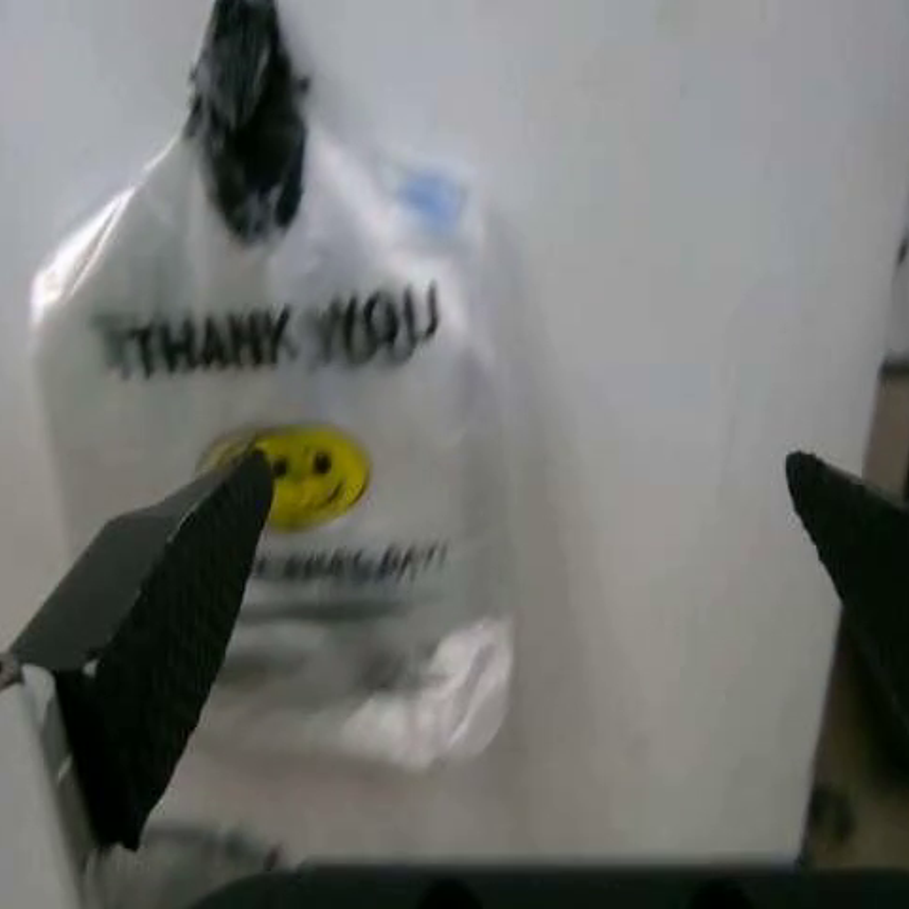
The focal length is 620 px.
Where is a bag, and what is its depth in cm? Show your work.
Location: (281, 298)
Edge pixels: (43, 396), (497, 376)
Apparent span = √((497 − 43)² + (396 − 376)²) = 454 px
Real span ≈ 34.3 cm
Depth = focal length × real span ÷ apparent span = 620 × 34.3 ÷ 454 = 46.8 cm
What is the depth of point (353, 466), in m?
0.471
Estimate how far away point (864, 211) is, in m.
0.473
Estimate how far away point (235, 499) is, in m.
0.103
